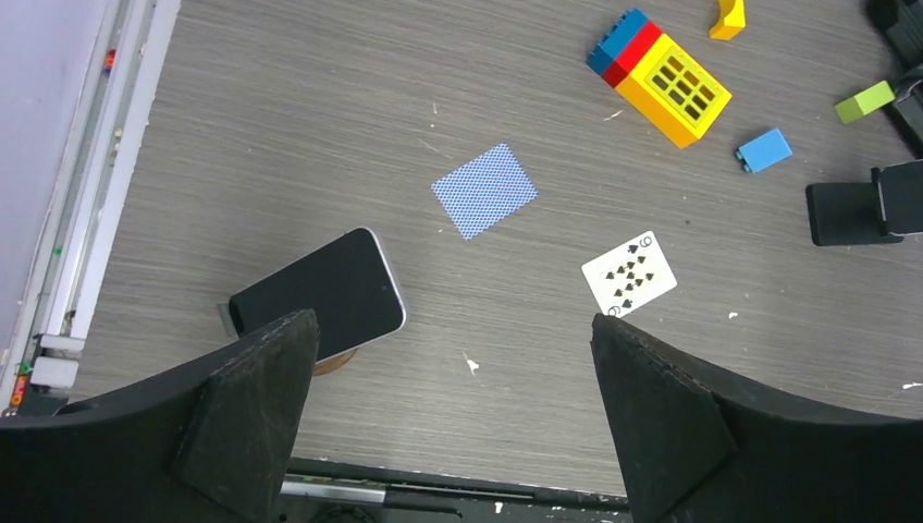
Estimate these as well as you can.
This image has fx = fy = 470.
[request] A bar sliding in from the right side of the image would reach which one last, the phone or the card @ (629, 277)?
[reply] the phone
[request] In 'from the camera, the card @ (629, 277) is on the ___ of the phone', which option is incorrect, left or right?
[reply] left
[request] If a robot cleared objects in order of distance from the camera, nearest first, would the phone be cleared before the card @ (629, 277)?
[reply] yes
[request] With two side-by-side cameras at this spot, which would have the bigger pixel offset between views: the card @ (629, 277) or the phone?
[reply] the phone
